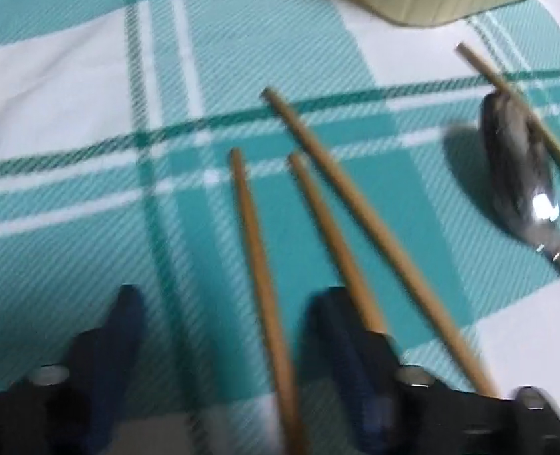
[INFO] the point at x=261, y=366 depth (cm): 11.8
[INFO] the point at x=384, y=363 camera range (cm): 8.7
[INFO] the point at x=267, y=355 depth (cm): 11.9
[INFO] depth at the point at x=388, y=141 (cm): 15.2
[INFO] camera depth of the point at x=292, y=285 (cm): 12.8
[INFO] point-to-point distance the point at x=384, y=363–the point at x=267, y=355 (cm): 4.3
